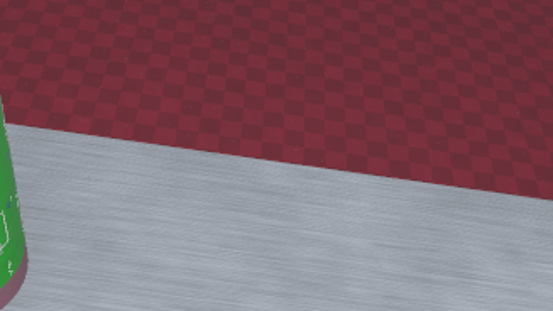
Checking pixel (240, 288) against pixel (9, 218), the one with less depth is pixel (9, 218).
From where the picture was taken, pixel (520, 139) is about one hundred forty-nine centimetres away.
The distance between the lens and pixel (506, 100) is one hundred fifty-six centimetres.
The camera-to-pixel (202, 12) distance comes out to one hundred fifty-eight centimetres.
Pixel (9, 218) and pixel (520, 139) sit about one hundred thirty-seven centimetres from each other.
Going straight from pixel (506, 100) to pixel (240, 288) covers one hundred thirty-six centimetres.
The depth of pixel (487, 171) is one hundred forty-one centimetres.
